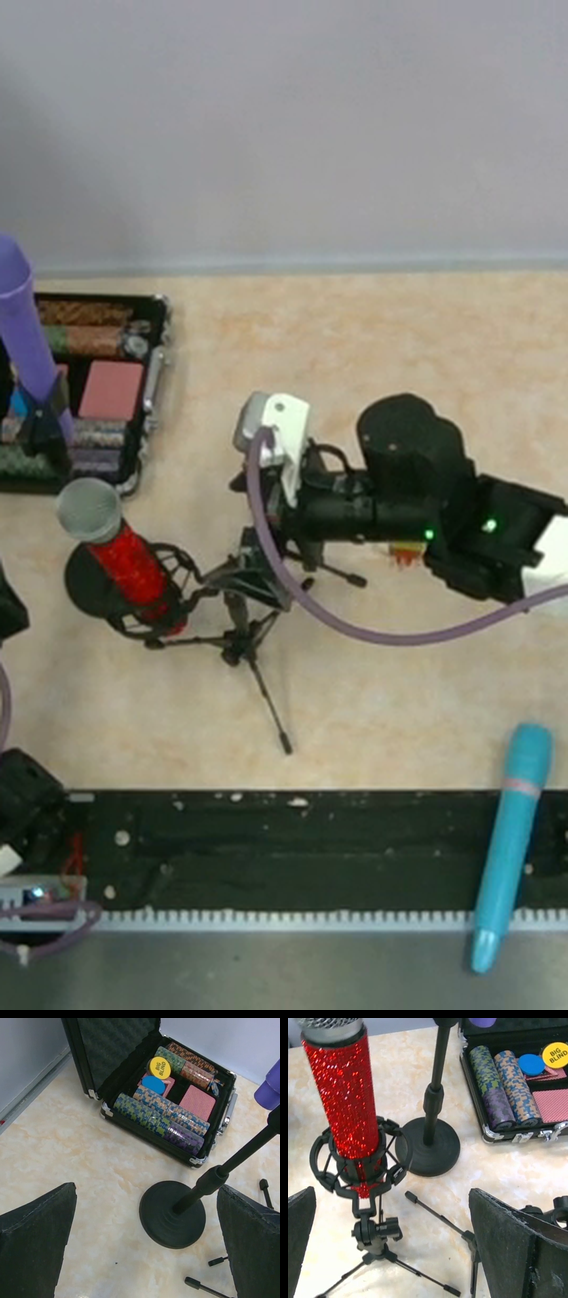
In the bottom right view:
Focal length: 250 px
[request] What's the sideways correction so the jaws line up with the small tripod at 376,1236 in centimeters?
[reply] left by 1.3 centimeters
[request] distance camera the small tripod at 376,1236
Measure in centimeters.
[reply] approximately 19.2 centimeters
